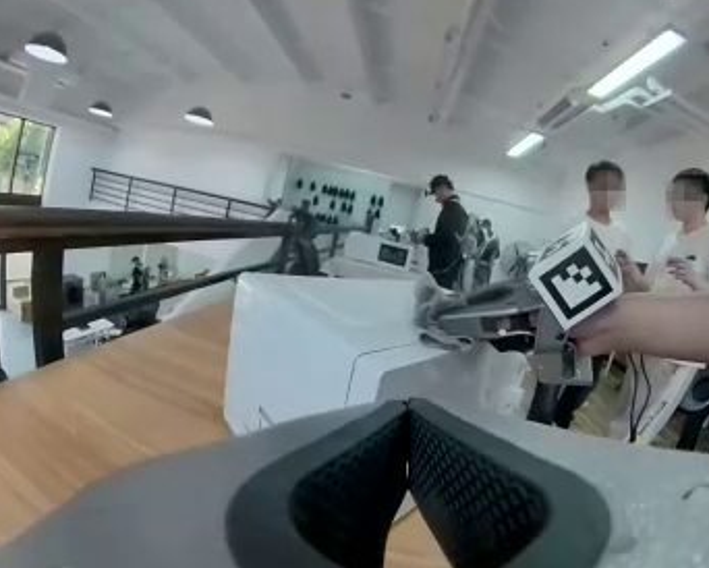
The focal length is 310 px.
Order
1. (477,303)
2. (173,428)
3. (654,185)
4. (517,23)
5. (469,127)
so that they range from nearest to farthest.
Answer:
1. (477,303)
2. (173,428)
3. (517,23)
4. (654,185)
5. (469,127)

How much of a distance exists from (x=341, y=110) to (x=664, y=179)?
5.394m

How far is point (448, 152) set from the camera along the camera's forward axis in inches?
208.70

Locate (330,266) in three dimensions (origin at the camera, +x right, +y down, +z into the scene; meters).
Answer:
(-0.209, -0.151, 2.751)

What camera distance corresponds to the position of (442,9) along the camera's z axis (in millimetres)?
2523

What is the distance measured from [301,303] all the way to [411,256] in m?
2.524

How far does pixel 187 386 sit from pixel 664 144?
5147 millimetres

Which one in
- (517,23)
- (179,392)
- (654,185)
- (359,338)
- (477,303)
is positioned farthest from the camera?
(654,185)

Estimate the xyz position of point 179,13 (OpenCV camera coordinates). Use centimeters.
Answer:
(-283.5, -390.5, 351.6)

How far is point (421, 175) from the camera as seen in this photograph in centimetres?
544.0

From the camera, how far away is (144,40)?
419.7 cm

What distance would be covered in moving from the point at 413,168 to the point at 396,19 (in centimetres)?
275.8

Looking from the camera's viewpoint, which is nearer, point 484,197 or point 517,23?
point 517,23

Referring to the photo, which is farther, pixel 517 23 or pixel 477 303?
pixel 517 23

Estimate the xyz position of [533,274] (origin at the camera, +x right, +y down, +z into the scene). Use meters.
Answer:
(0.164, -0.006, 0.260)

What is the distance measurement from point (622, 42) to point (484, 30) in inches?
59.68

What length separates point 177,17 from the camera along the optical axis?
3629 mm

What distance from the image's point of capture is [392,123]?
5336 millimetres

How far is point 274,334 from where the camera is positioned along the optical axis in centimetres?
37.1

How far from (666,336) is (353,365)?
303 mm

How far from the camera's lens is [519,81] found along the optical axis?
3338mm

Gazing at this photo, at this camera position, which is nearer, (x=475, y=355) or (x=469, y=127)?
(x=475, y=355)

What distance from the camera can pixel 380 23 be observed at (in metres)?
3.150
